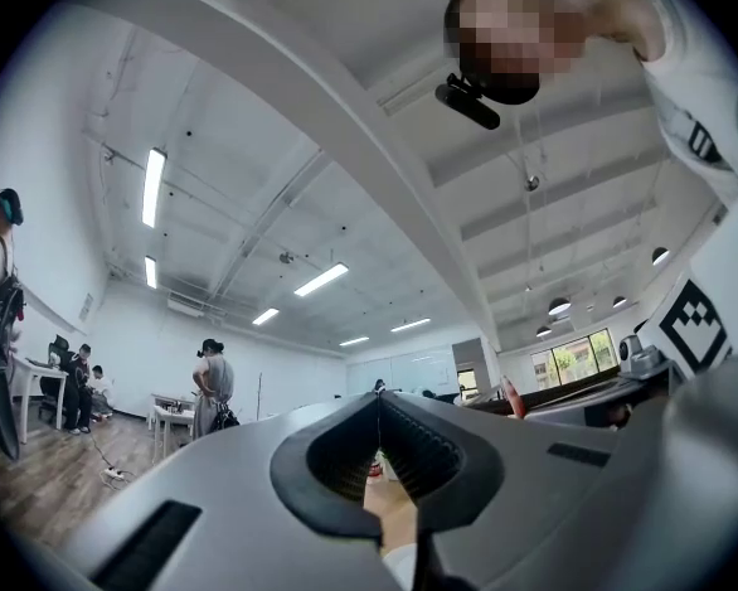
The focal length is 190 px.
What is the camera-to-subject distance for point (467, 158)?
209.4 cm

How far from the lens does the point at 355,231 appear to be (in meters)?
3.281

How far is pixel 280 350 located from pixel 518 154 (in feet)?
24.490

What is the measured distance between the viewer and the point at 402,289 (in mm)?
5025

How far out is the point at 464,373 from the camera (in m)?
4.952

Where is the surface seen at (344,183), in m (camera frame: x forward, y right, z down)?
(2.490, -0.358, -1.594)

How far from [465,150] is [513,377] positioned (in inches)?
278.23

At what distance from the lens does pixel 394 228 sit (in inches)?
128.86

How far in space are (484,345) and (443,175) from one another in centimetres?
463.3

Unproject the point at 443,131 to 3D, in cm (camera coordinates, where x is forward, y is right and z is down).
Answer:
(185.9, 90.5, -206.0)

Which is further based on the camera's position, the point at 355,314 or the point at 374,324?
the point at 374,324

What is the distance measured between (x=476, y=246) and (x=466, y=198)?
130.8 centimetres

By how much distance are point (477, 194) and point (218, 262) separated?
16.546ft

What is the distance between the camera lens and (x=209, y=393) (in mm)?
1448

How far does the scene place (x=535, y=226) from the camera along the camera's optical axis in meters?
3.061

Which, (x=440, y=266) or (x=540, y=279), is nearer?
(x=440, y=266)

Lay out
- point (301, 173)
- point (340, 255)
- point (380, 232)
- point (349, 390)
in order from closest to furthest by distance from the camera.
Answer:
point (301, 173), point (380, 232), point (340, 255), point (349, 390)

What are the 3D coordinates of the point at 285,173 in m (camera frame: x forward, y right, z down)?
(2.092, -1.067, -1.549)

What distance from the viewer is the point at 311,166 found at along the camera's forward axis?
210.0cm

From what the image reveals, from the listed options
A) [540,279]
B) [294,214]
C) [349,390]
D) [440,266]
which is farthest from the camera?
[349,390]

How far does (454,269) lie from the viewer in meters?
1.766

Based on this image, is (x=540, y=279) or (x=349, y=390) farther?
(x=349, y=390)

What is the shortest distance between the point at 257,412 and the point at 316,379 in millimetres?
2280
